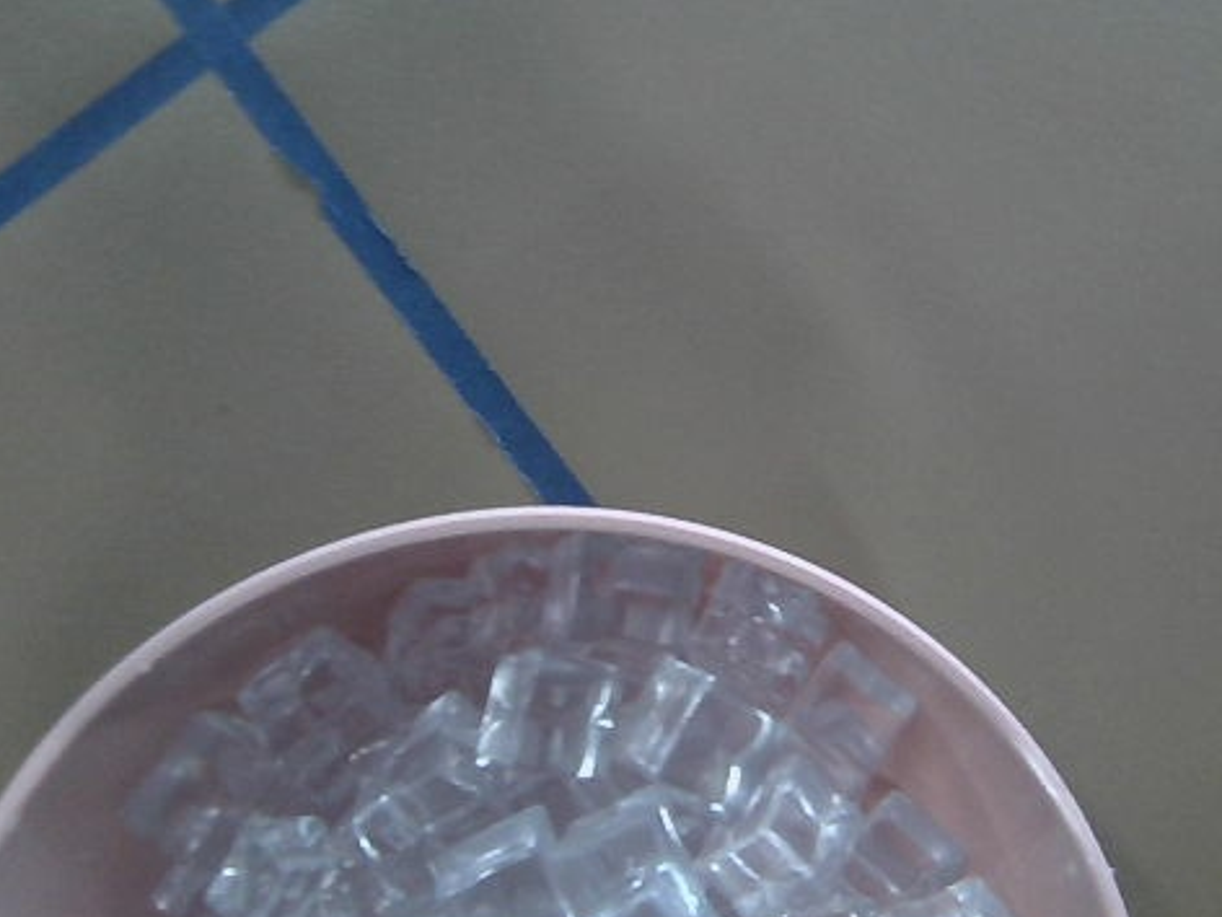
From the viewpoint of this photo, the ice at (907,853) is 9.6 in away.
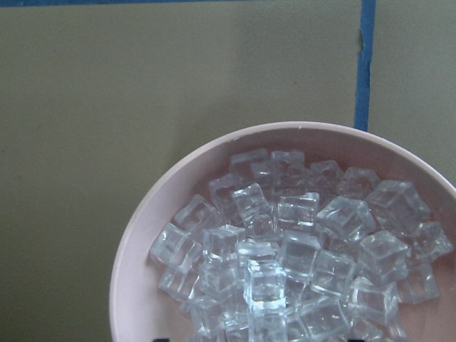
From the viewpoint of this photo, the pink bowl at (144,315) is 8.1 in away.
